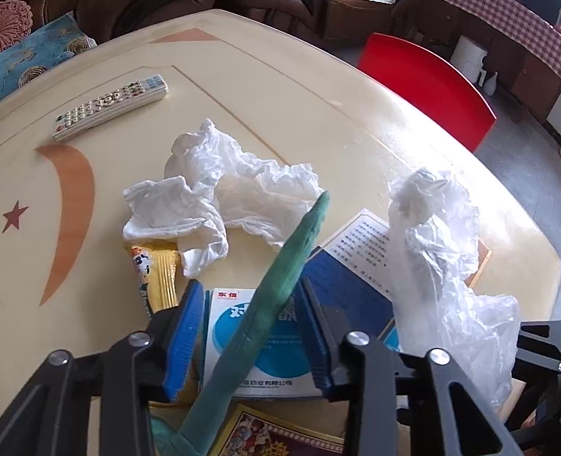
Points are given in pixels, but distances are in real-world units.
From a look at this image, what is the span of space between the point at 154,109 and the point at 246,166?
159mm

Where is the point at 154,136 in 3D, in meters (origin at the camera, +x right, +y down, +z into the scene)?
(-0.119, -0.087, 0.238)

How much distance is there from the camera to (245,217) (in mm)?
193

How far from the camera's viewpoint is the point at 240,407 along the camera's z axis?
0.386 feet

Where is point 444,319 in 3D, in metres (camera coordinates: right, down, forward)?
(0.066, 0.036, 0.093)

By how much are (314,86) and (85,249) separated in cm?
29.5

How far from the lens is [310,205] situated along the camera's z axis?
18.6cm

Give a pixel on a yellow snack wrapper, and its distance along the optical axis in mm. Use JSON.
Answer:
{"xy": [154, 281], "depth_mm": 140}

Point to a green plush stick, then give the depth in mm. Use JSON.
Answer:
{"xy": [295, 258], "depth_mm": 117}

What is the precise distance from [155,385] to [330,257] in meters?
0.141

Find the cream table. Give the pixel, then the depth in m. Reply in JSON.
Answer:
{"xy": [295, 99], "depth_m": 0.283}

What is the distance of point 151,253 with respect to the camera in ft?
0.496

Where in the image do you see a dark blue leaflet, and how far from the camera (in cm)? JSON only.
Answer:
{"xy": [350, 286], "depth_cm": 16.9}

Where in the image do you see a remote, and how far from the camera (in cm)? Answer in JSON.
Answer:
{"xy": [110, 106], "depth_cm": 23.5}

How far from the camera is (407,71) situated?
1.377ft

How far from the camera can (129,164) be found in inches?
8.56

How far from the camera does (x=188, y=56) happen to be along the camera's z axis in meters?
0.331

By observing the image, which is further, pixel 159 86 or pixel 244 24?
pixel 244 24

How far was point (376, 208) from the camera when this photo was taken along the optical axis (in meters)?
0.215

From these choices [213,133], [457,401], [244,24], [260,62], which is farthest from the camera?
[244,24]

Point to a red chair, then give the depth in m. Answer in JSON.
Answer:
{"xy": [427, 85], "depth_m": 0.406}

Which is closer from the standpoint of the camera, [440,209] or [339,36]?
[440,209]

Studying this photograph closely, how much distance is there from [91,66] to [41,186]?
0.891 feet
